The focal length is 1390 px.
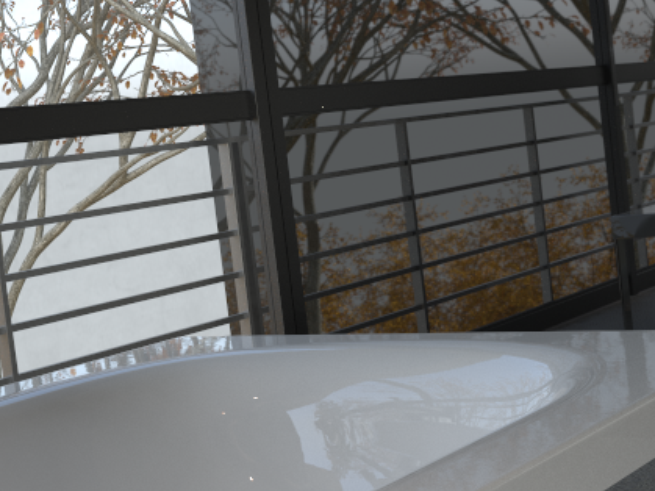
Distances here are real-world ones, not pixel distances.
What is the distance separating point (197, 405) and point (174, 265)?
10.5ft

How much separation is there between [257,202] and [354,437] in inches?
230

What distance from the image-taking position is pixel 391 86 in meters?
4.09

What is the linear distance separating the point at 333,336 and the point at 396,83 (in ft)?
4.68

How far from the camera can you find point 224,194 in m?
8.26

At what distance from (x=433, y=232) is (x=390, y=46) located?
559 mm

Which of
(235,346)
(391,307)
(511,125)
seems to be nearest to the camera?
(235,346)

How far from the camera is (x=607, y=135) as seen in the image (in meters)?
3.72

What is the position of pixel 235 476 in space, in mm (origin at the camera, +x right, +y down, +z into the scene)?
(-178, 443, 2658)

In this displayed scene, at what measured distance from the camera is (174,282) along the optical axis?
19.1 ft

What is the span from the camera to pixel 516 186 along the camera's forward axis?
3897 millimetres

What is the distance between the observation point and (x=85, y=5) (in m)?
20.0

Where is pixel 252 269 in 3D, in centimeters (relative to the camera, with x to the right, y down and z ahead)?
(-46, 15, 850)

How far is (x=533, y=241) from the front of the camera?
389 cm

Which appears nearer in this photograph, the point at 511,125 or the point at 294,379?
the point at 294,379

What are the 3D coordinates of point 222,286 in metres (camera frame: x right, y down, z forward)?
(-0.47, 0.19, 6.19)

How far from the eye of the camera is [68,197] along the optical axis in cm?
540

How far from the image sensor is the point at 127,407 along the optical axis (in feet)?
8.69

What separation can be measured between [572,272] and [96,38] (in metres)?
14.4

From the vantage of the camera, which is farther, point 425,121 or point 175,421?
point 425,121

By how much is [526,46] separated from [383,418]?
62.2 inches

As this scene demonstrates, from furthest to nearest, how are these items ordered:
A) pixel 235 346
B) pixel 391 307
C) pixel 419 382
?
pixel 391 307 > pixel 235 346 > pixel 419 382
